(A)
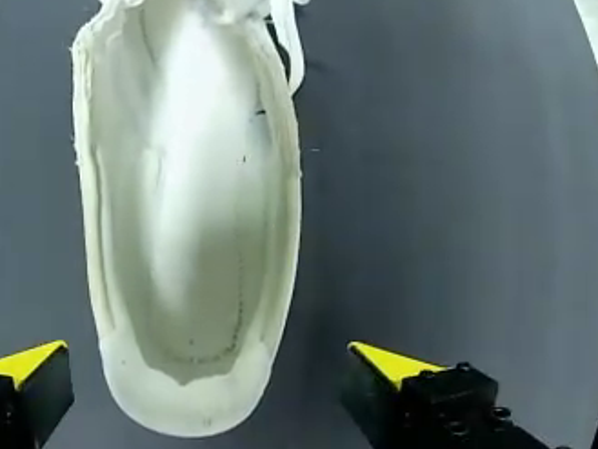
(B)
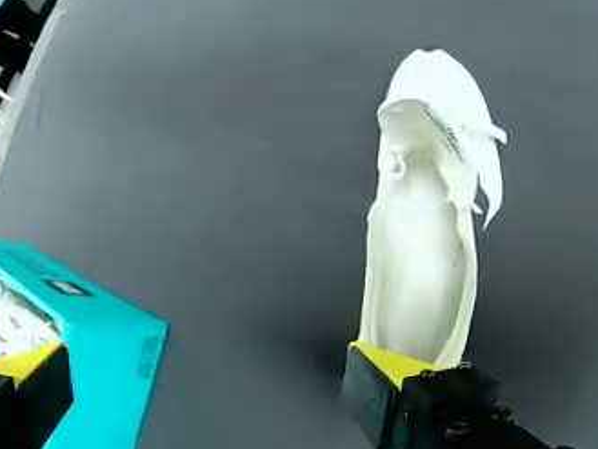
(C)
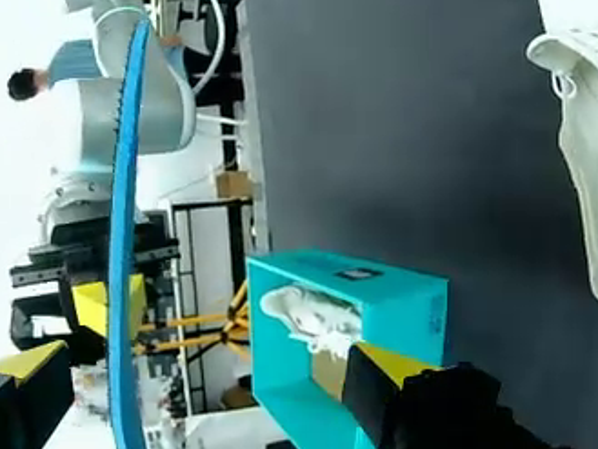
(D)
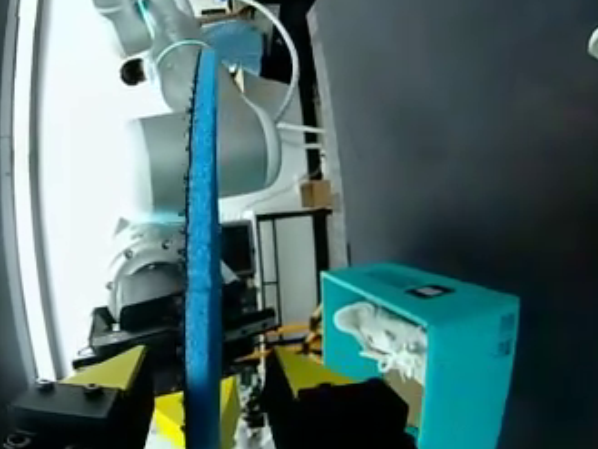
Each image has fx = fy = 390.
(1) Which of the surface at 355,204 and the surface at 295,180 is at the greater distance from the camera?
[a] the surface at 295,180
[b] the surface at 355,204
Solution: [a]
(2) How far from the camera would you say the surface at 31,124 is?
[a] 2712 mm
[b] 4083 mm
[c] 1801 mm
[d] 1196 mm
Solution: [a]
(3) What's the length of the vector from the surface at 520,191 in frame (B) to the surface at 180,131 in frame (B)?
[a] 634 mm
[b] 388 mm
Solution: [b]
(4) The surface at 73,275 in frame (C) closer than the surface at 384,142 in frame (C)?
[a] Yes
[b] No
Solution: [a]
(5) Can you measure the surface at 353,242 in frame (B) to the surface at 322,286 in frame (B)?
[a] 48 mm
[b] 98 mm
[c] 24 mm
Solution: [a]
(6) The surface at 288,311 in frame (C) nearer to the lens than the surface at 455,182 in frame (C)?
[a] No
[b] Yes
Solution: [a]
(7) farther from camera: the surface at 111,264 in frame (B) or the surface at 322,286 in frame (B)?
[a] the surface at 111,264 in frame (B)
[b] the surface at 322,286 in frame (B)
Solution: [a]
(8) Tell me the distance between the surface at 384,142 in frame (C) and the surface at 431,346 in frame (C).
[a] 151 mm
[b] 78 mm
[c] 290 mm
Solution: [c]
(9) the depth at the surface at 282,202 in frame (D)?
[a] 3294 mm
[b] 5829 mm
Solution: [a]
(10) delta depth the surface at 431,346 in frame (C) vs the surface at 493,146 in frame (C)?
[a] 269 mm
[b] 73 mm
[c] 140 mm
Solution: [b]
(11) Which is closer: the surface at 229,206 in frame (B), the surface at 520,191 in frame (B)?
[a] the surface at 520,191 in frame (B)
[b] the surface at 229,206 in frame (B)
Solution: [a]
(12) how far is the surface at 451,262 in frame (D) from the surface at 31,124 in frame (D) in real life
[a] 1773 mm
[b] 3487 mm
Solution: [b]
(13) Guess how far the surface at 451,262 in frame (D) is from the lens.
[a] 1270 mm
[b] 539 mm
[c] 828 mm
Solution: [b]
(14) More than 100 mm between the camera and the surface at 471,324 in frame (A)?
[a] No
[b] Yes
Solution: [b]
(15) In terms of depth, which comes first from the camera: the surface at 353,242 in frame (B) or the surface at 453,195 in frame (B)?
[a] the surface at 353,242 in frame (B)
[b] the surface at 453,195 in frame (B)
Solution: [b]
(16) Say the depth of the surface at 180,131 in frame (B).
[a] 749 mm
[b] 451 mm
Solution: [b]
